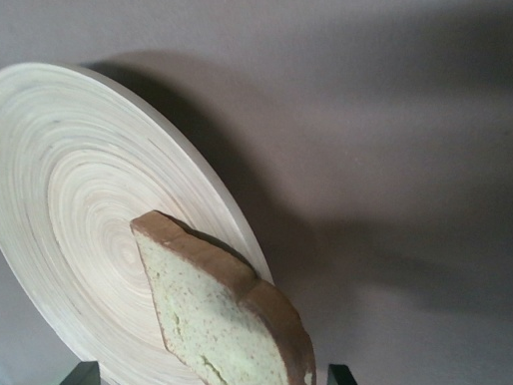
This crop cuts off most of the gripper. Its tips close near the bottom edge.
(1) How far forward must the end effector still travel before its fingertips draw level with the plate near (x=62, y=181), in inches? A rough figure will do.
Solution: About 6in
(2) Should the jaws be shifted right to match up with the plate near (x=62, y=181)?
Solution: Nope
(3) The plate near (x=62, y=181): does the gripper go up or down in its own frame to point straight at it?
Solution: Up
